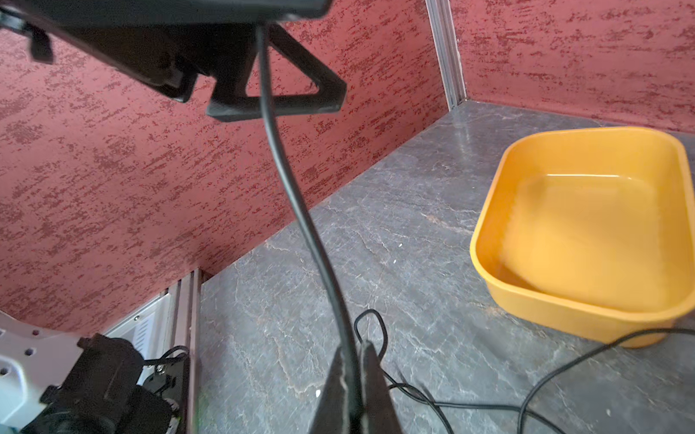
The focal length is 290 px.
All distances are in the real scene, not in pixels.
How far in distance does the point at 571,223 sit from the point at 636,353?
5.69 inches

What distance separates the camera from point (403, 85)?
0.67 m

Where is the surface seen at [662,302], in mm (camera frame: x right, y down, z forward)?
(278, 70, 259)

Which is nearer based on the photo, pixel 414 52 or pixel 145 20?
pixel 145 20

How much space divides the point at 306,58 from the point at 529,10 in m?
0.52

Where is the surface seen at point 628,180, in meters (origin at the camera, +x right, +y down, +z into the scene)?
(0.343, -0.043, 0.349)

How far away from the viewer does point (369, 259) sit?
0.45 metres

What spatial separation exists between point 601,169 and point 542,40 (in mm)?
256

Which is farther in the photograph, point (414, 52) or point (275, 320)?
point (414, 52)

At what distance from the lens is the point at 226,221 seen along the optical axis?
24.80 inches

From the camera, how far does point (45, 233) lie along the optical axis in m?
0.51

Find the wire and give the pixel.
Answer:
(295, 195)

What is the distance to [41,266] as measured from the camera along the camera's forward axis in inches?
20.84

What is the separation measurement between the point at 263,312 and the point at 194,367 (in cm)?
11.7

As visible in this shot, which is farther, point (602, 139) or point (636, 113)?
point (636, 113)

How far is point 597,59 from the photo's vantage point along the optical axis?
0.43 m

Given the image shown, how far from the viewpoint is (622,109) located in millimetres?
443

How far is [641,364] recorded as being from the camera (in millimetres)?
243
